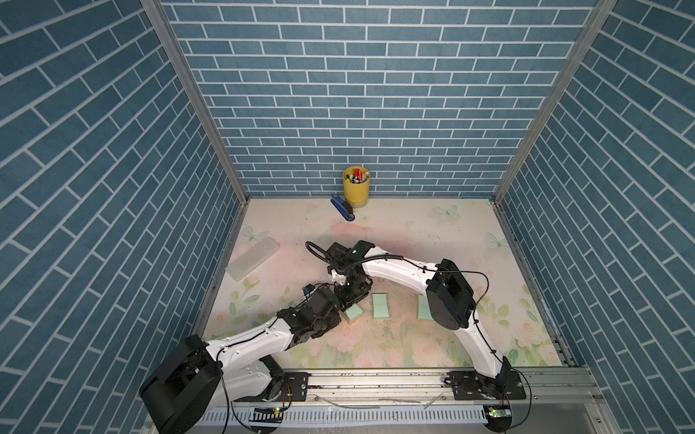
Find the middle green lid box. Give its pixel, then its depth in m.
(380, 302), 0.892 m
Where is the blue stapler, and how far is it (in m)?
(342, 206), 1.150 m
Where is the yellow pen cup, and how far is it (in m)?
(357, 195), 1.145 m
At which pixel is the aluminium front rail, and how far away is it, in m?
(338, 402), 0.732 m
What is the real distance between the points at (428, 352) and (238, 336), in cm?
56.9
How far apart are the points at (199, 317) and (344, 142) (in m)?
0.828
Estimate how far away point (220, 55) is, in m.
0.815
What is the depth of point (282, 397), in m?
0.731
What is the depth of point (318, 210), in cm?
119.2
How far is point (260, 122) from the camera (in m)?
0.982
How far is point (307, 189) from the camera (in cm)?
124.3
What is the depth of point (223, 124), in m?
0.985
